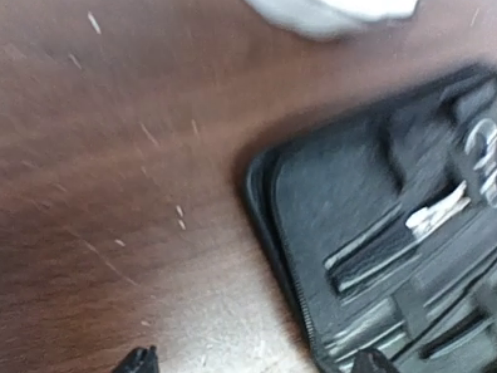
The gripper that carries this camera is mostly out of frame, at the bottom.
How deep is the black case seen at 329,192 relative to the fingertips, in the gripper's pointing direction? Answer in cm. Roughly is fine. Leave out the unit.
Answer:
11
